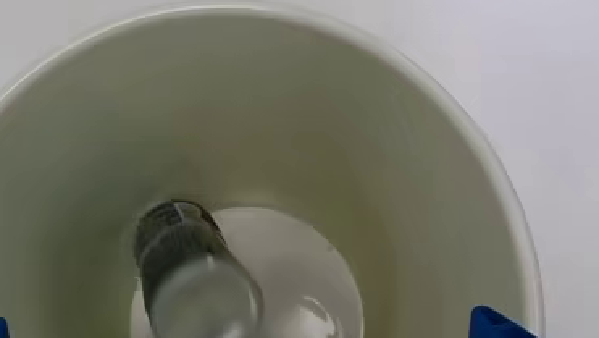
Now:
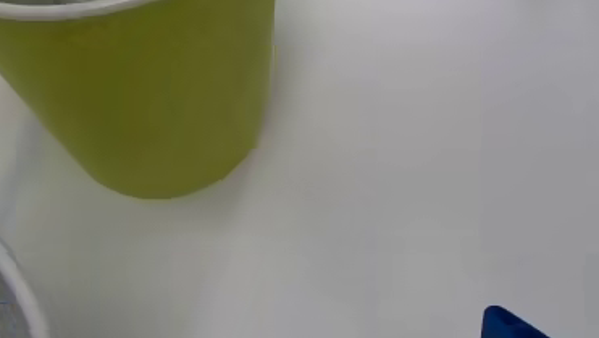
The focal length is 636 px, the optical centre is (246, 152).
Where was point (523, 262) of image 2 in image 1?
out of view
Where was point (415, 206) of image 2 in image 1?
out of view
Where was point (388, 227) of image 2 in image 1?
out of view
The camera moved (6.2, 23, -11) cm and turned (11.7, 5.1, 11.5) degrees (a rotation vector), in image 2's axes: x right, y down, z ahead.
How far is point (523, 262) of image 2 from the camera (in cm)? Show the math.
Same point in image 1: out of view, so can't triangulate
Depth by eye ≈ 42.1 cm
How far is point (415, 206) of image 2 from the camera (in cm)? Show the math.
Same point in image 1: out of view, so can't triangulate
Depth by eye ≈ 44.5 cm
